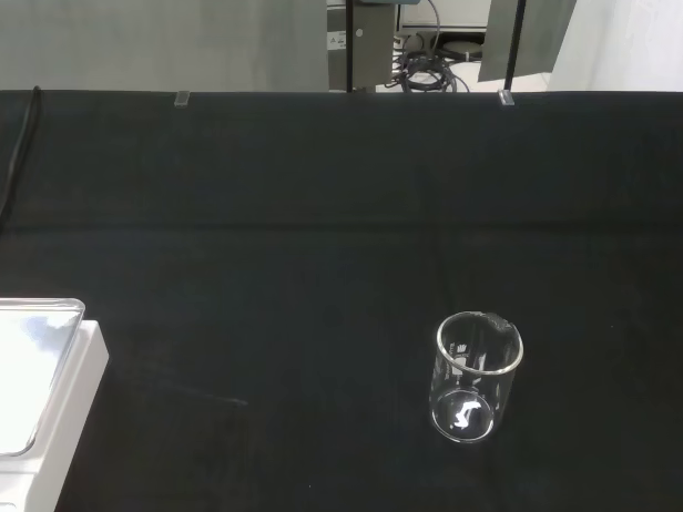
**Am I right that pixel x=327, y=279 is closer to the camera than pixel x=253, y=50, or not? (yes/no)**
yes

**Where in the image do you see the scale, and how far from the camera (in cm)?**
x=33, y=413, 54.6 cm

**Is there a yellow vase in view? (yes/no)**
no

